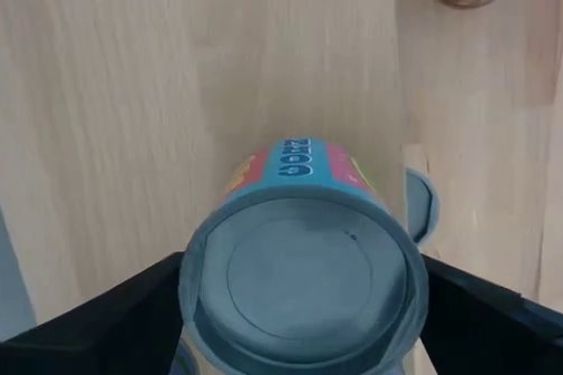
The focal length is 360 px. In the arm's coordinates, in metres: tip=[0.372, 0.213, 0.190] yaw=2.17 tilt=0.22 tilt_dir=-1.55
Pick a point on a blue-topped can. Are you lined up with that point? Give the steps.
Blue-topped can: at (300, 278)
Going straight down, the gripper lands at: (298, 265)
Offset right in the image ≈ 0.001 m
Offset up in the image ≈ 0.003 m
Image right, in the arm's axes = (cos(yaw), sin(yaw)) = (cos(2.17), sin(2.17)) = (-0.564, 0.826)
Image up, in the arm's axes = (-sin(yaw), cos(yaw)) = (-0.826, -0.564)
Move = offset right × image right + offset up × image up = 0.001 × (-0.564, 0.826) + 0.003 × (-0.826, -0.564) = (-0.003, -0.001) m
New position = tip + move = (0.372, 0.213) + (-0.003, -0.001) = (0.369, 0.212) m
Distance to move = √((-0.003)² + (-0.001)²) = 0.003 m
Lined up (within 0.02 m)? 0.003 < 0.02, so yes
